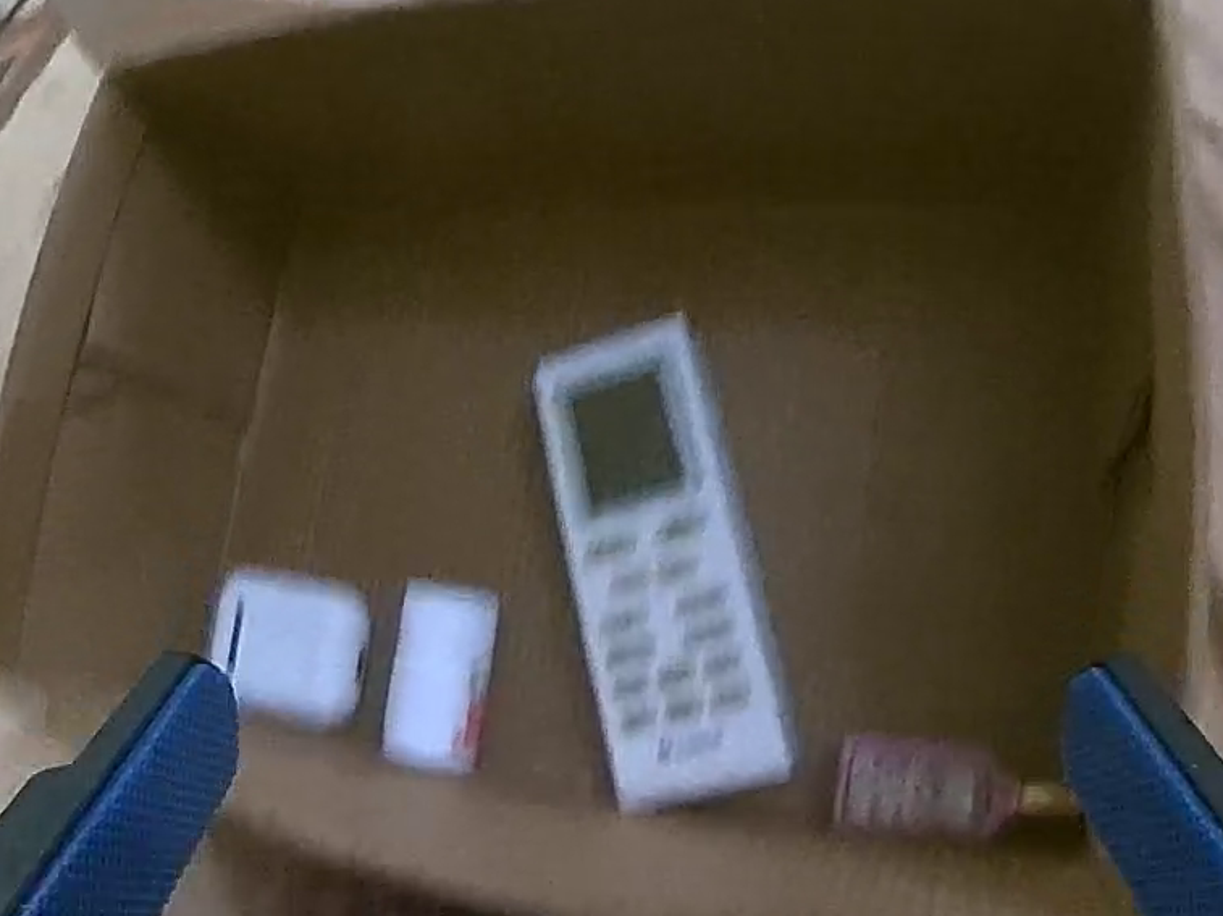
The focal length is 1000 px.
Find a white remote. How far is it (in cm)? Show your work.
Location: (666, 554)
Opposite edges: (608, 336), (712, 798)
Size in the image = √((712 - 608)² + (798 - 336)²) = 474 px
Actual size ≈ 12.2 cm
Depth = focal length × actual size / size in the image = 1000 × 12.2 / 474 = 25.7 cm
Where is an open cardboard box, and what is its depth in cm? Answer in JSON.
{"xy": [635, 68], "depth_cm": 23.1}
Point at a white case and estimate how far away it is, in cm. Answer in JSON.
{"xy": [289, 647], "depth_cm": 26.9}
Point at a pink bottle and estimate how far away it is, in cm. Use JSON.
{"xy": [915, 785], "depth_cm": 21.5}
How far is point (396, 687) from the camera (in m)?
0.251
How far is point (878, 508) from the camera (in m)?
0.249
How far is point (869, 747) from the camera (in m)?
0.224
